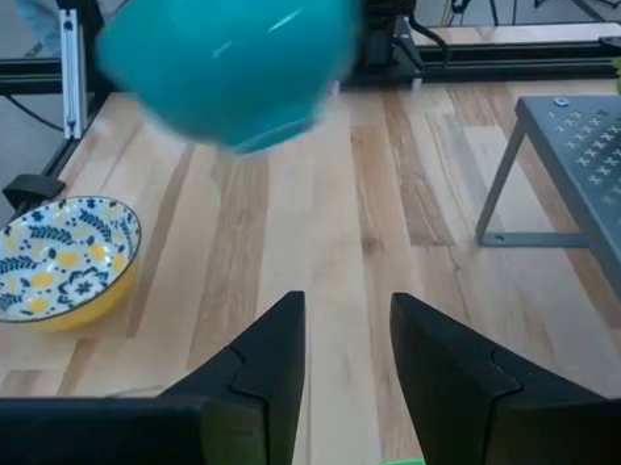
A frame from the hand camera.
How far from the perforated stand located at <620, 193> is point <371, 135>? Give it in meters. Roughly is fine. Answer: 0.31 m
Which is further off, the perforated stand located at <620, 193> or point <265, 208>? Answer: Point <265, 208>
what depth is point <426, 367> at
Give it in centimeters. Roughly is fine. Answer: 8 cm
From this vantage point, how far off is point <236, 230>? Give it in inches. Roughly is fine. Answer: 16 in
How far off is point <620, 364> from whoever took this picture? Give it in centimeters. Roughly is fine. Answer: 30 cm
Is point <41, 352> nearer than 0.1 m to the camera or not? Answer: No
